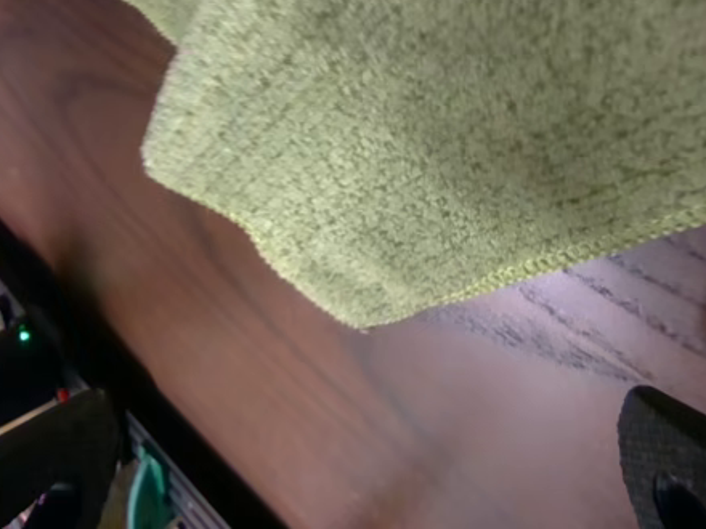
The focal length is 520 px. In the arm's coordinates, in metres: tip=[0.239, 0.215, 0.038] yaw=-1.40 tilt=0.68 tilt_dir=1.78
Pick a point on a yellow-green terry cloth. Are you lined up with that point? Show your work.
Yellow-green terry cloth: pixel (456, 117)
Going straight down, the gripper lands at: (489, 307)
Error right in the picture ≈ -0.004 m
Error up in the picture ≈ 0.049 m
Picture right, in the arm's axes = (cos(yaw), sin(yaw)) = (cos(-1.40), sin(-1.40)) = (0.170, -0.985)
Picture up, in the arm's axes = (-sin(yaw), cos(yaw)) = (0.985, 0.170)
Move = error right * picture right + error up * picture up = -0.004 * (0.170, -0.985) + 0.049 * (0.985, 0.170) = (0.048, 0.012) m
Goal = tip + move = (0.239, 0.215) + (0.048, 0.012) = (0.287, 0.227) m
Length of the move = sqrt(0.048^2 + 0.012^2) = 0.049 m
Lined up (within 0.02 m)? 0.049 >= 0.02, so no
